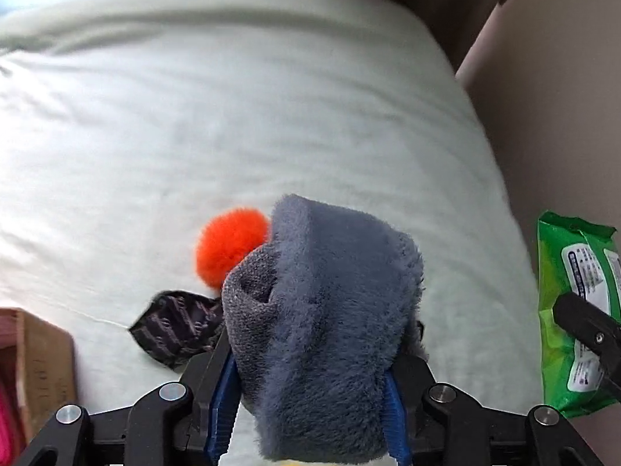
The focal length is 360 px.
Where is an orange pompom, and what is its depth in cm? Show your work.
Position in the image: (229, 248)
Edges: (197, 274), (257, 209)
Size in pixels = √((257 - 197)² + (274 - 209)²) = 88 px
Real size ≈ 7.1 cm
Depth = focal length × real size / size in pixels = 360 × 7.1 / 88 = 29.0 cm
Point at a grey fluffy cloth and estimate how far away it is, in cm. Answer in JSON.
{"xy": [325, 327], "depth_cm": 8.7}
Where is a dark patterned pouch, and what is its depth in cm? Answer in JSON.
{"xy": [174, 330], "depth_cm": 26.3}
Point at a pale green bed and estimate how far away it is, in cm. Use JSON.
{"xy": [133, 141], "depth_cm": 36.2}
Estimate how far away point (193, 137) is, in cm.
37.9
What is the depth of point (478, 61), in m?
0.673
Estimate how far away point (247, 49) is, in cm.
44.9
